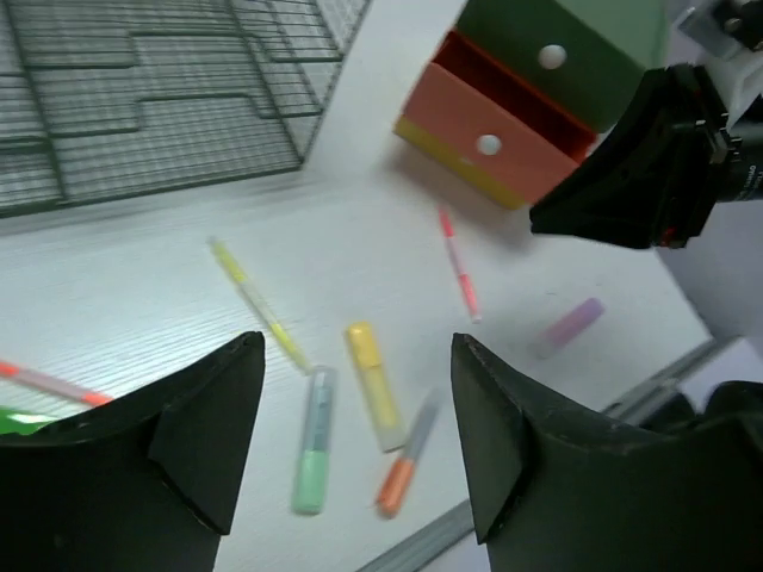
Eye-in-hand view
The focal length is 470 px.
Operator: How far across, left or right, is the slim yellow pen at (221,253) from the jaws?
(1) right by 13.6 centimetres (2) left by 13.6 centimetres
Robot: (2)
Operator: How far across, left or right, is the yellow highlighter at (388,422) from the jaws? I need it in cm.
Robot: right by 1.8 centimetres
Operator: How far across, left or right, is the orange-red drawer at (467,100) from the jaws?
(1) right by 9.2 centimetres (2) left by 9.2 centimetres
Robot: (1)
Operator: How far across, left or right, is the green highlighter at (311,483) from the jaws?
(1) right by 4.3 centimetres (2) left by 4.3 centimetres
Robot: (2)
Operator: How far across, left or right, is the pink pen at (465,280) from the jaws?
(1) right by 10.7 centimetres (2) left by 10.7 centimetres
Robot: (1)
Operator: In the direction the fingers point, how far is the orange-red drawer at (467,100) ahead of the jaws?
(1) 33.4 centimetres (2) 61.2 centimetres (3) 9.9 centimetres (4) 18.2 centimetres
Robot: (1)
Operator: How much approach distance remains between the fingertips and the slim yellow pen at (221,253)?
(1) 21.7 centimetres (2) 39.7 centimetres (3) 11.8 centimetres
Robot: (1)
